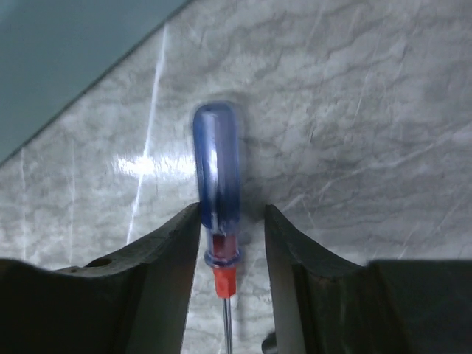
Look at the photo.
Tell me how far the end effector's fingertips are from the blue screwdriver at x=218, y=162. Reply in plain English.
roughly 0.033m

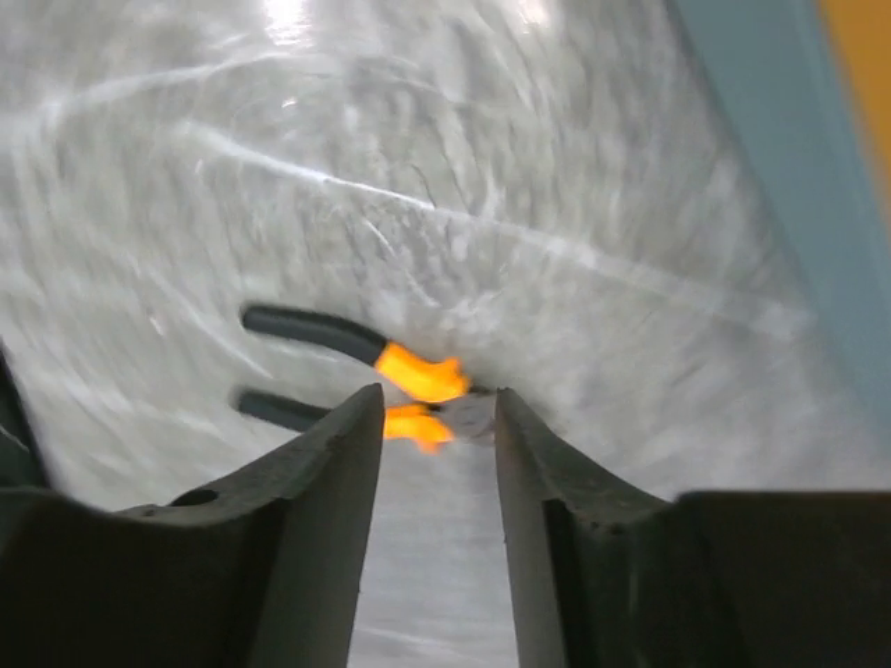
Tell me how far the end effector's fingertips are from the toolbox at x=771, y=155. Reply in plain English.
roughly 0.159m

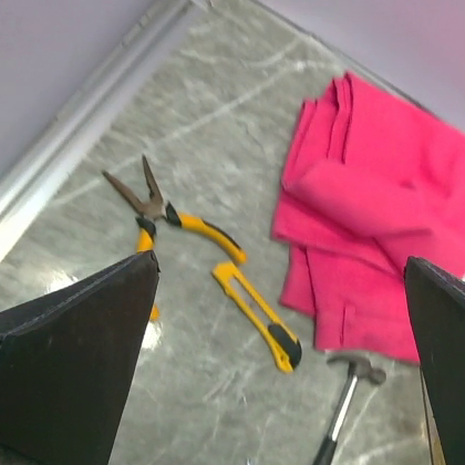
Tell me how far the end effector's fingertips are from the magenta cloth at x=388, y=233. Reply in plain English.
roughly 0.326m

